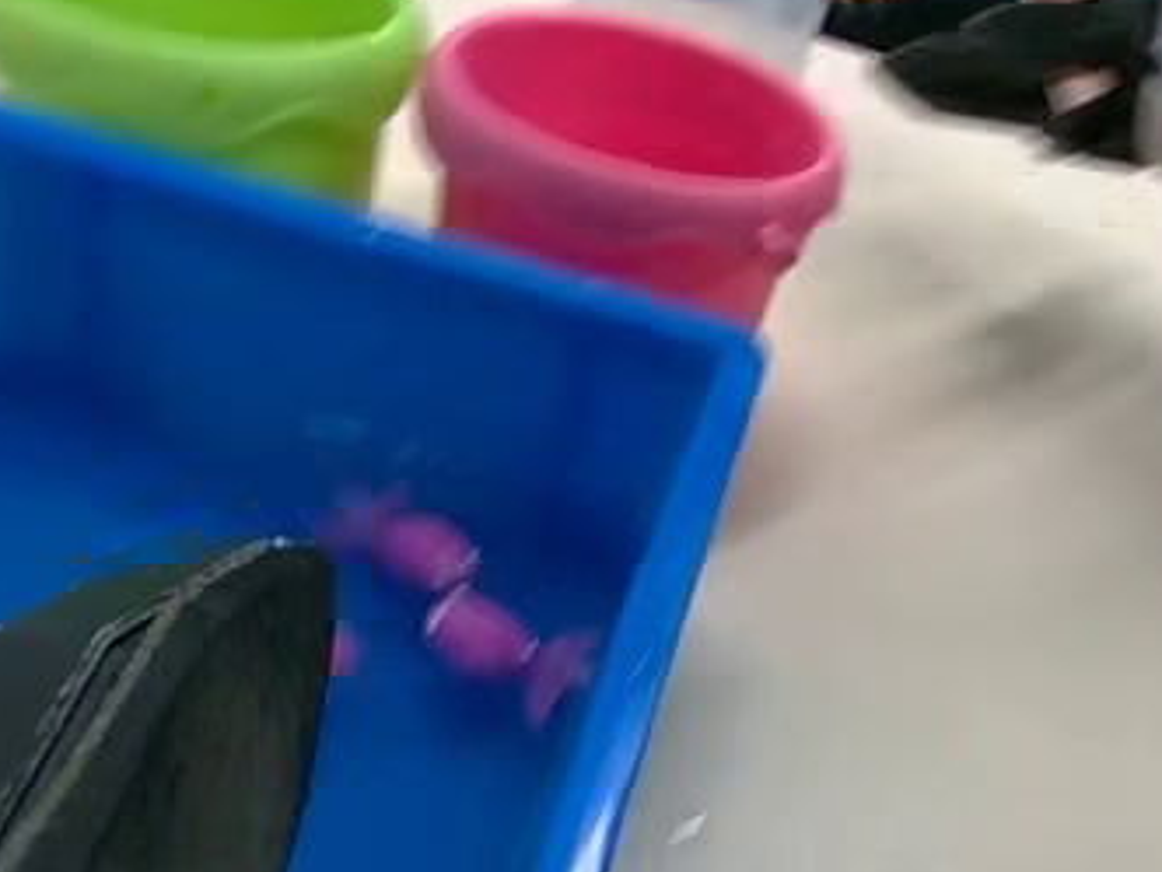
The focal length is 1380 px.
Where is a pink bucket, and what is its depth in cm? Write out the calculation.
Location: (712, 208)
Edge pixels: (423, 88), (827, 215)
Apparent span = sqrt((827 - 423)**2 + (215 - 88)**2) = 423 px
Real span ~ 10.4 cm
Distance = focal length * real span / apparent span = 1380 * 10.4 / 423 = 33.9 cm
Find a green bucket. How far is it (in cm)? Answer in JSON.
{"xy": [239, 68], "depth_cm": 31.0}
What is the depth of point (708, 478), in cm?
25.9
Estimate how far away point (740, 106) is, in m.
0.40
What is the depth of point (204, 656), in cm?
7.2
